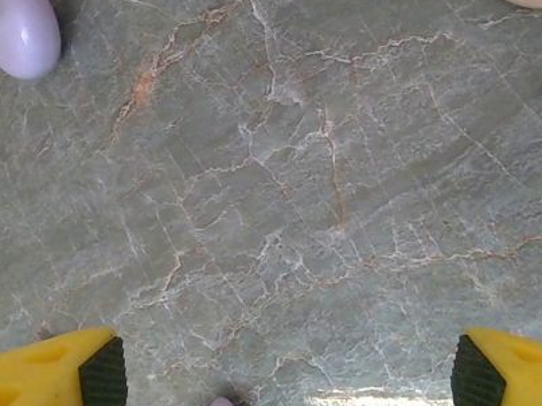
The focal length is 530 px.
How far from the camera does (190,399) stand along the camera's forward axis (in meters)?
0.236

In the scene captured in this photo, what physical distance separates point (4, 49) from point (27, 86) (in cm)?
3.5

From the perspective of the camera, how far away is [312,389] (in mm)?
203

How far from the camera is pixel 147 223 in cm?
23.0

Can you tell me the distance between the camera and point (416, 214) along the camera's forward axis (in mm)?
170

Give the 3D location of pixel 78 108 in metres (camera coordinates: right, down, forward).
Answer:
(-0.088, -0.044, 0.240)

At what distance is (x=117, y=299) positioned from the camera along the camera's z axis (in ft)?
0.813

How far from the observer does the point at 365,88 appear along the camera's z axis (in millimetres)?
171

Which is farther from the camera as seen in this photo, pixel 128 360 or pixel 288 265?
pixel 128 360

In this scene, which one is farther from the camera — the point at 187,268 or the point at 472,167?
the point at 187,268

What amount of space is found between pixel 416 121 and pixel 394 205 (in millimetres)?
28

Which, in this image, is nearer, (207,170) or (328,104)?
(328,104)

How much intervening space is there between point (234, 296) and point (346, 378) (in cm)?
5.3

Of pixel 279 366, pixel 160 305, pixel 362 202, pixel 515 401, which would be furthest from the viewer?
pixel 160 305

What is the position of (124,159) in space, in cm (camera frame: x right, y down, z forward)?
(-6.4, -1.9, 23.1)

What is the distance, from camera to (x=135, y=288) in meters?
0.241

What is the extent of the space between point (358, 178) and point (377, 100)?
0.089 ft

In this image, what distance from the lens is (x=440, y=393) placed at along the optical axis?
0.177 metres

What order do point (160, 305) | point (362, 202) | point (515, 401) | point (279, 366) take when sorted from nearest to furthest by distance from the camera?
point (515, 401)
point (362, 202)
point (279, 366)
point (160, 305)

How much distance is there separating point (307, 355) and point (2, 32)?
0.182m

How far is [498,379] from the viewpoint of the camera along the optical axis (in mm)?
77

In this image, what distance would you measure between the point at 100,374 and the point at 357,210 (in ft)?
0.368

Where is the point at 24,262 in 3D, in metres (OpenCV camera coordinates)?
(-0.127, 0.031, 0.279)
